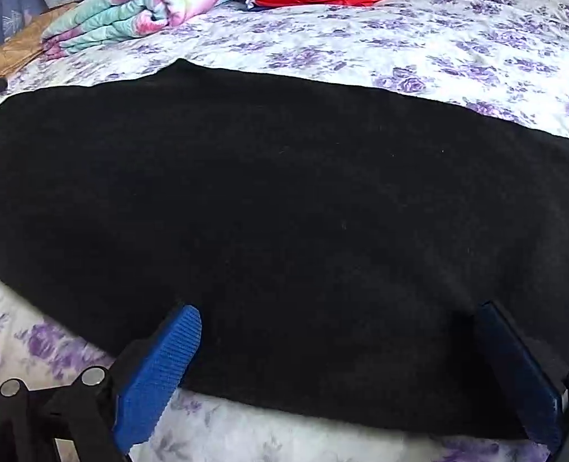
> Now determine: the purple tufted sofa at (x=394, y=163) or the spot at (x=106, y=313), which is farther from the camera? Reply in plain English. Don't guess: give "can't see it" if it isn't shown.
can't see it
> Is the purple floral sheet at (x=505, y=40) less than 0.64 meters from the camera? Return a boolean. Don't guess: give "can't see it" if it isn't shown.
True
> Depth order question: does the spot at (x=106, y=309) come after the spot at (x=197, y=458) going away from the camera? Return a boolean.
True
